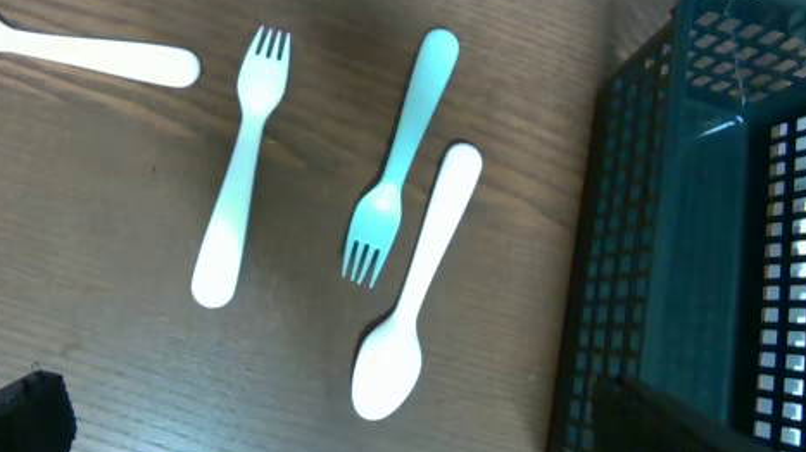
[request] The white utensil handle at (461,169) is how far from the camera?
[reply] about 0.319 m
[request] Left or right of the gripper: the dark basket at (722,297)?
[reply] right
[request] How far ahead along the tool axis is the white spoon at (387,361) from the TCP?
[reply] about 0.157 m
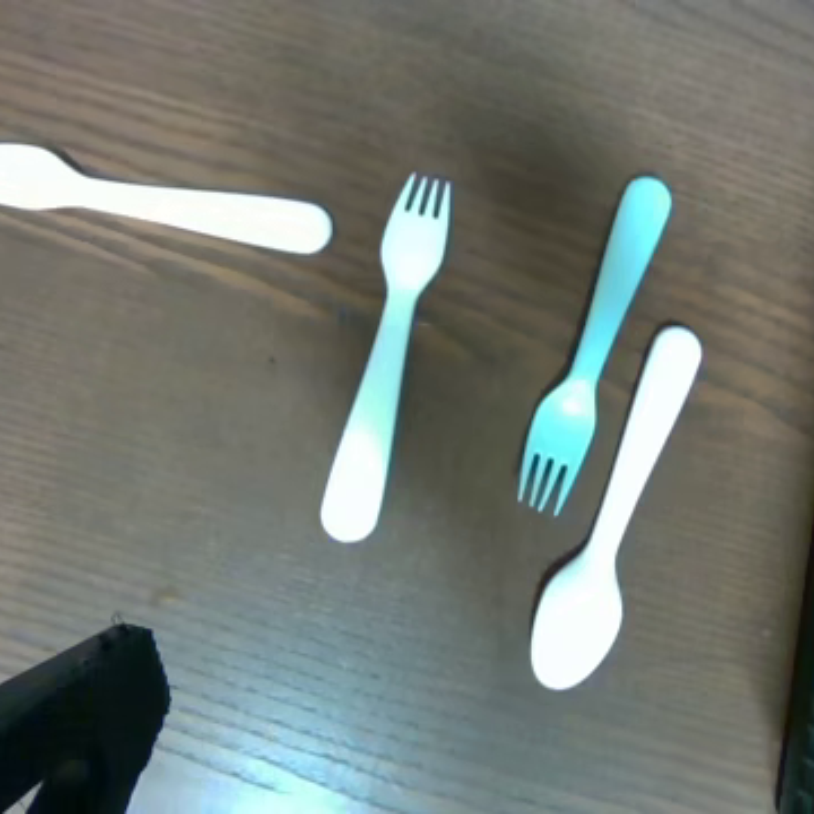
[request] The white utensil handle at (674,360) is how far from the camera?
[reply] about 0.320 m
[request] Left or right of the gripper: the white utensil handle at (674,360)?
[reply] right
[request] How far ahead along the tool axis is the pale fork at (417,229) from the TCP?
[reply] about 0.245 m
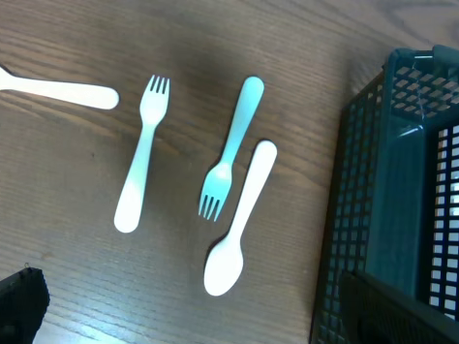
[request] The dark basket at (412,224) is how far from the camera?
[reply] about 0.328 m
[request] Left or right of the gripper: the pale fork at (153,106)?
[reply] left
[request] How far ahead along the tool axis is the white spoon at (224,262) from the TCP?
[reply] about 0.157 m
